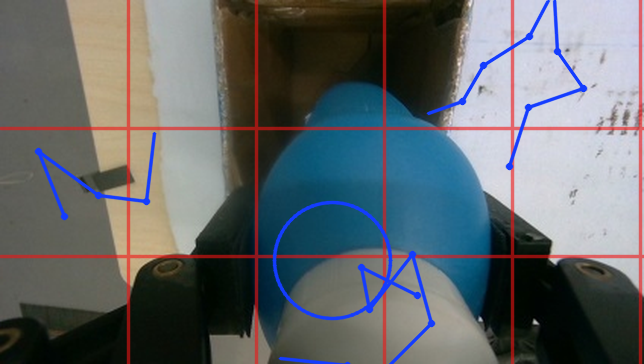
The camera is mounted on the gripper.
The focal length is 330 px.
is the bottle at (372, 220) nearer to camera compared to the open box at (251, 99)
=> yes
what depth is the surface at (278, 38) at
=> approximately 23.4 centimetres
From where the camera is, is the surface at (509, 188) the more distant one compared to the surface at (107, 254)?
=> no
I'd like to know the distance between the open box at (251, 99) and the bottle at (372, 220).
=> approximately 13.4 centimetres
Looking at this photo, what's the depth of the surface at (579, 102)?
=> approximately 29.7 centimetres
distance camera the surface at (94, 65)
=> approximately 32.5 centimetres
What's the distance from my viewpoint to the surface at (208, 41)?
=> approximately 29.9 centimetres
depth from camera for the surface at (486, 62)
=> approximately 29.0 centimetres
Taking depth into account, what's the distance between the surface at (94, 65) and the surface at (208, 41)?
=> approximately 12.6 centimetres
